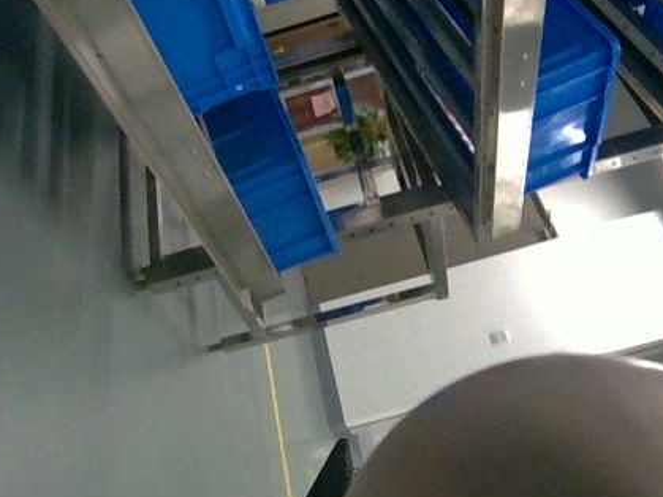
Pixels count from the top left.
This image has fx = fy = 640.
From where the picture was taken, point (x=527, y=32) is about 953 millimeters away.
Of point (x=643, y=32) and point (x=453, y=481), the more distant from the viewpoint is point (x=643, y=32).
Comparing how far point (x=632, y=428) and point (x=242, y=220) are from the camera, the farther is point (x=242, y=220).
Relative to the camera, point (x=222, y=192) sits at a depth of 1115 millimeters.
Going straight from point (x=242, y=220) to point (x=527, y=32) covers 572 millimeters.
